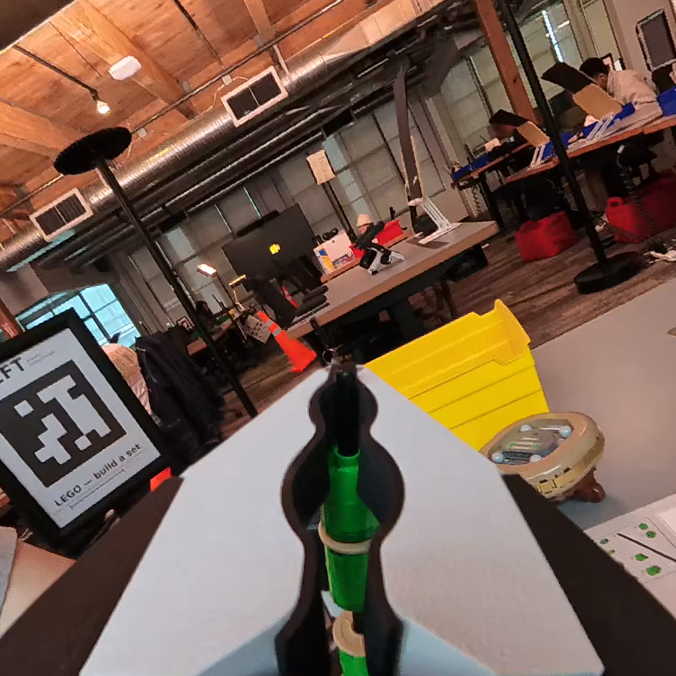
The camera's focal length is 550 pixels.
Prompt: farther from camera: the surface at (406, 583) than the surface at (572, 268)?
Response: No.

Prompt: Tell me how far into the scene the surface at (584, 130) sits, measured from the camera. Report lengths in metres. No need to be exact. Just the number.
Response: 4.0

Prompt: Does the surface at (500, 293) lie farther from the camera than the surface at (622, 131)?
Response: Yes.

